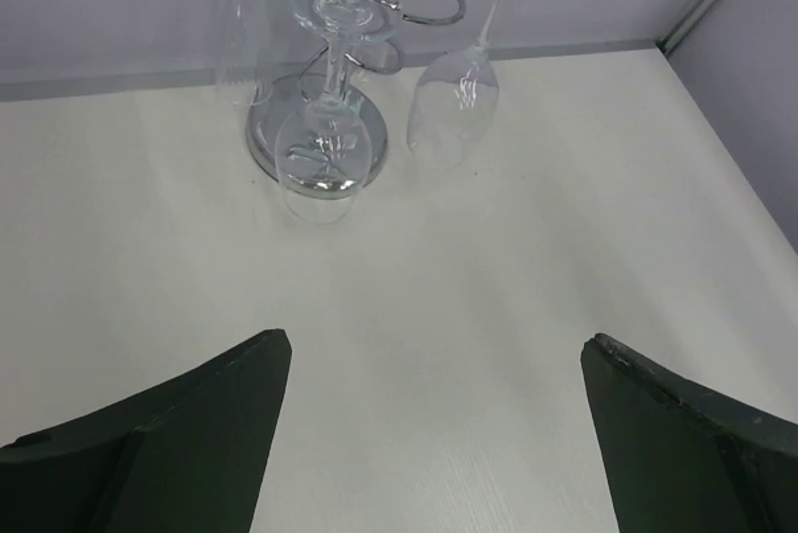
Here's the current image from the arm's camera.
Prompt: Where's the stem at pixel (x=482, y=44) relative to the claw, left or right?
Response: right

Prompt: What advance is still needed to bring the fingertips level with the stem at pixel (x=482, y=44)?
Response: 33.6 centimetres

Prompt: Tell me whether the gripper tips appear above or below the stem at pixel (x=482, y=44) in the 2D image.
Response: below

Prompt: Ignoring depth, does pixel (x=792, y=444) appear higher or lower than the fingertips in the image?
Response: lower

